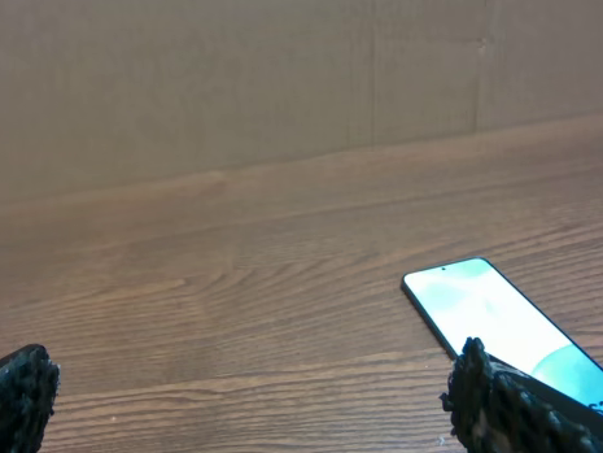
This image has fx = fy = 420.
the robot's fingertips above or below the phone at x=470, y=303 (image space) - below
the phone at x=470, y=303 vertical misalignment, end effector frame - 12.3 centimeters down
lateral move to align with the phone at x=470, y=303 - 16.0 centimeters to the right
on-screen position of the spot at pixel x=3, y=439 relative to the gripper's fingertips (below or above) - below
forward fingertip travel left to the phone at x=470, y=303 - 18.7 centimeters
